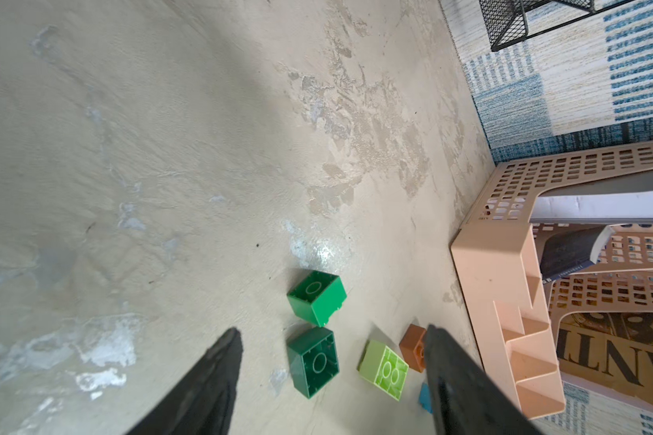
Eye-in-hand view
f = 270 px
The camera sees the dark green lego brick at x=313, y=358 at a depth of 192 mm.
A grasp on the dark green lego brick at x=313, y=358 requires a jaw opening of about 37 mm.
